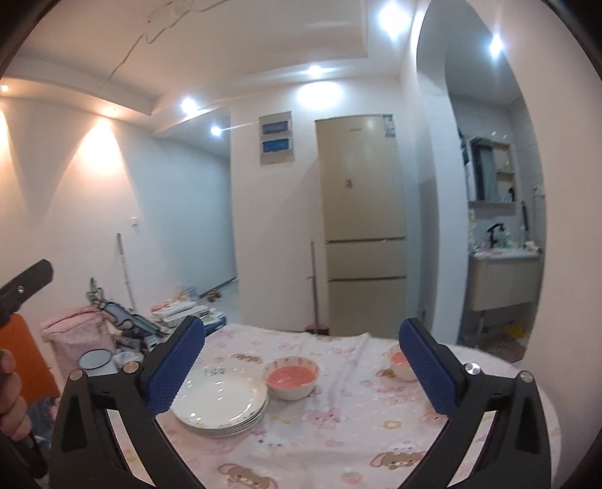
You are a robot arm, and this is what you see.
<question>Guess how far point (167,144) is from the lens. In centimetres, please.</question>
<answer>approximately 259.5 cm</answer>
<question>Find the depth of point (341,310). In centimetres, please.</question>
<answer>approximately 147.2 cm</answer>
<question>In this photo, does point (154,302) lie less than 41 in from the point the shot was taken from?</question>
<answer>no</answer>
